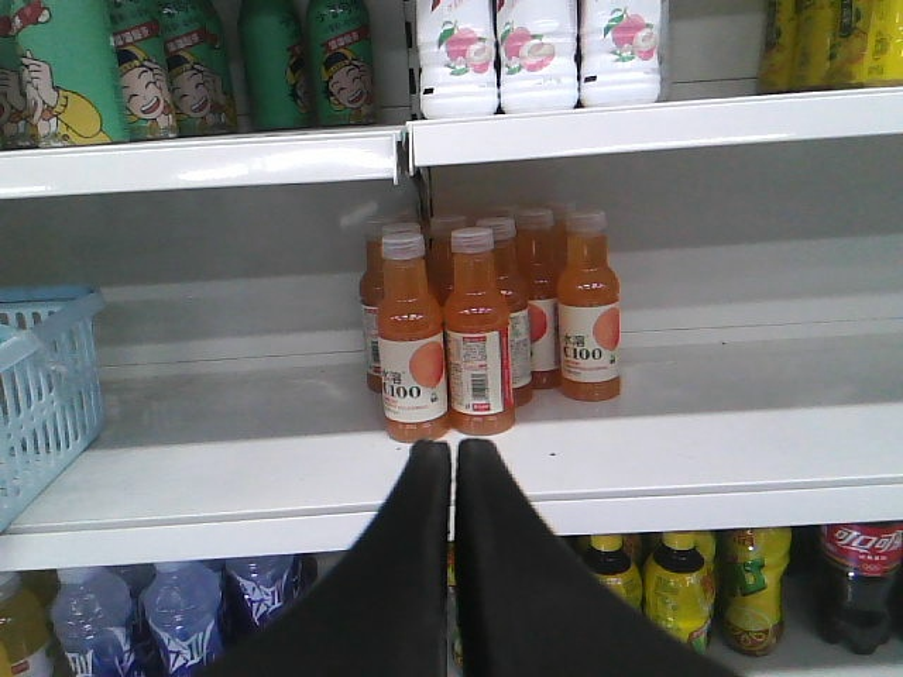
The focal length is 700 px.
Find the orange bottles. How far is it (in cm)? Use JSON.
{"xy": [480, 332], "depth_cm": 64.4}
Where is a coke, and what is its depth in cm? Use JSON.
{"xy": [854, 584], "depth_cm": 73.8}
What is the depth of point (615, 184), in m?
0.839
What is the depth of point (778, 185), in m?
0.835
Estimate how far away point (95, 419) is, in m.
0.720
